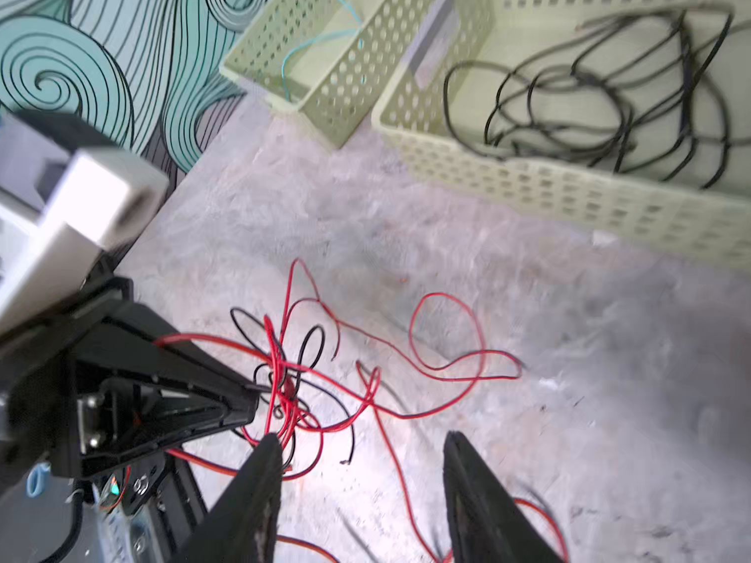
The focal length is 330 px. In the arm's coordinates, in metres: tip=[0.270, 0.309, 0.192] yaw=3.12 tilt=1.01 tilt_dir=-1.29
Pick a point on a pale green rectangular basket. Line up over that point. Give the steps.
Pale green rectangular basket: at (750, 224)
Where the gripper would land: (467, 452)
Error right in the picture ≈ 0.165 m
Error up in the picture ≈ 0.097 m
Picture right, in the arm's axes = (cos(yaw), sin(yaw)) = (cos(3.12), sin(3.12)) = (-1.000, 0.022)
Picture up, in the arm's axes = (-sin(yaw), cos(yaw)) = (-0.022, -1.000)
Move = error right × picture right + error up × picture up = 0.165 × (-1.000, 0.022) + 0.097 × (-0.022, -1.000) = (-0.167, -0.093) m
New position = tip + move = (0.270, 0.309) + (-0.167, -0.093) = (0.103, 0.216) m
Distance to move = √((-0.167)² + (-0.093)²) = 0.191 m
Lined up before the move (within 0.02 m)? 0.191 ≥ 0.02, so no
